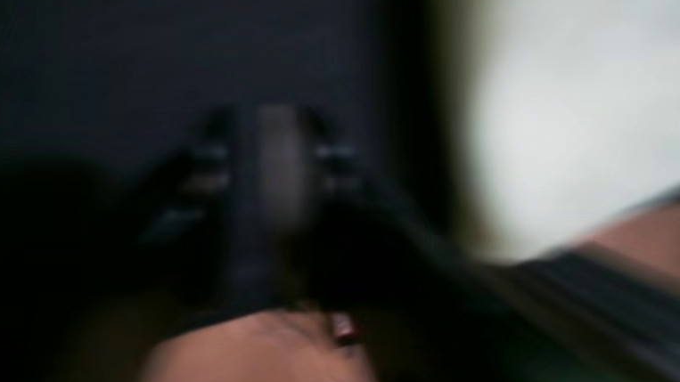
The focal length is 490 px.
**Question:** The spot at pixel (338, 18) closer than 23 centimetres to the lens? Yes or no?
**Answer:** yes

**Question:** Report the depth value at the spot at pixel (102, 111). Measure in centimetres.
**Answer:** 15.0 centimetres

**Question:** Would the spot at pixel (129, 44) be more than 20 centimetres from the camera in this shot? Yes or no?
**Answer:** no

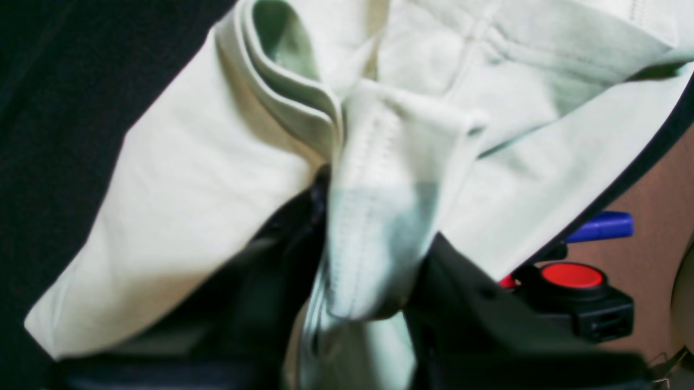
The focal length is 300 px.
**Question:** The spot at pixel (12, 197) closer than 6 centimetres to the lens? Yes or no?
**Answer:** no

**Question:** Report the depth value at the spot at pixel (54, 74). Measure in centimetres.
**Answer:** 12.6 centimetres

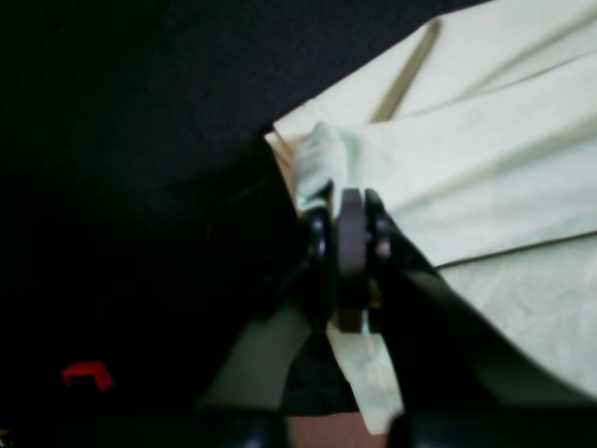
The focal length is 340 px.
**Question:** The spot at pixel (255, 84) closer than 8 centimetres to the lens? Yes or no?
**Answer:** no

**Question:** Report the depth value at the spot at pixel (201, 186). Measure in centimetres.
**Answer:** 18.6 centimetres

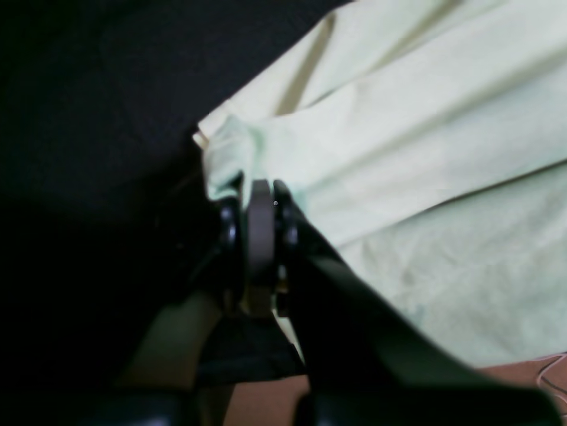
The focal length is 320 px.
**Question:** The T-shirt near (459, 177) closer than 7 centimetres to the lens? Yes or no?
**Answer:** no

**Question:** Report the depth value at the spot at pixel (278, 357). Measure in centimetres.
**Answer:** 21.8 centimetres

